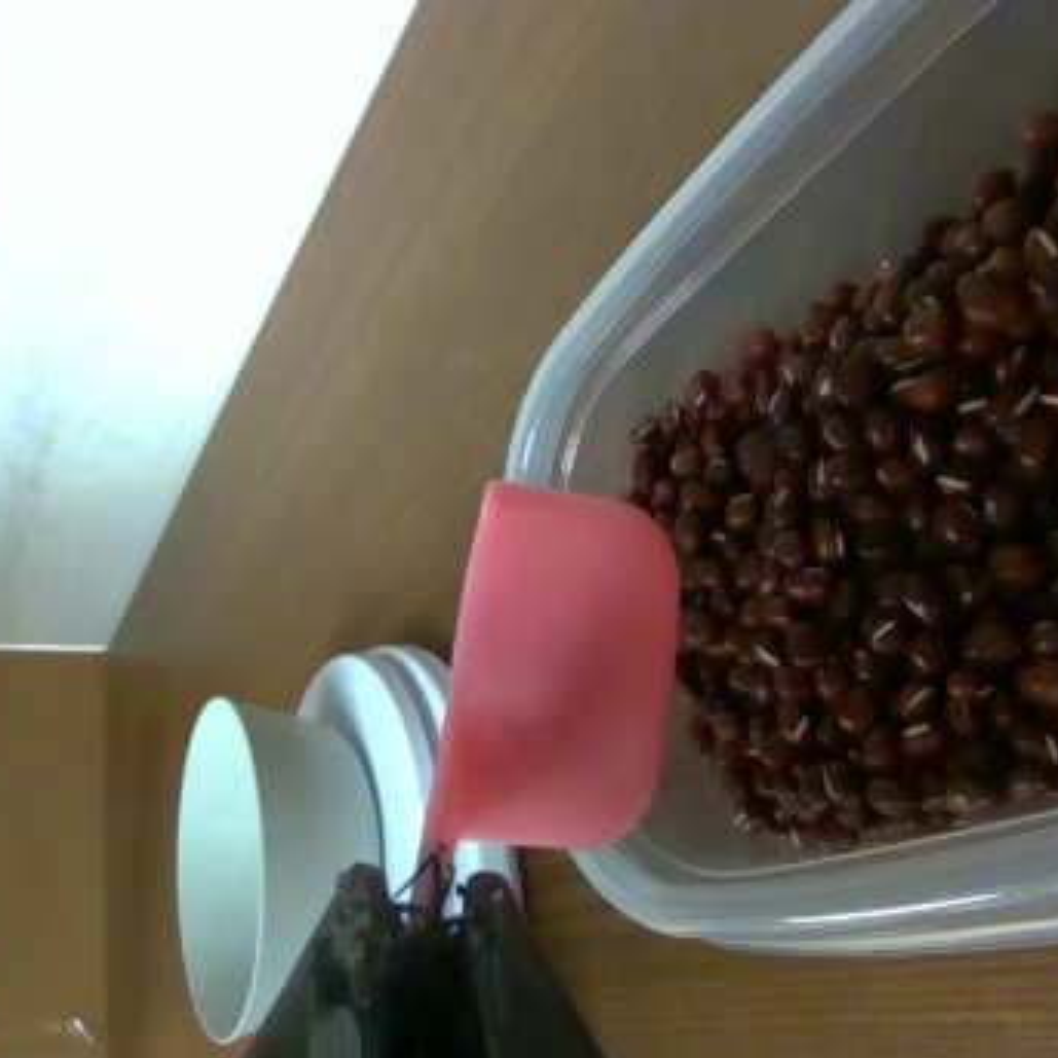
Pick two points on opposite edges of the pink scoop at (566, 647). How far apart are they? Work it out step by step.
Physical size ≈ 4.1 cm
Edges: (535, 847), (591, 497)
Size in the image = √((591 − 535)² + (847 − 497)²) = 354 px
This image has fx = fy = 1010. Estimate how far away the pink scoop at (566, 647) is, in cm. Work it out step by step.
Distance = focal length × physical size ÷ size in the image = 1010 × 4.1 ÷ 354 = 11.7 cm
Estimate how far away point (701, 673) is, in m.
0.194
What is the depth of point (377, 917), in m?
0.081
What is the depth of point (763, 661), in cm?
17.5
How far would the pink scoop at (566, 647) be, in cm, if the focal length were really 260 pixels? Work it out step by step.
Distance = focal length × physical size ÷ size in the image = 260 × 4.1 ÷ 354 = 3.0 cm
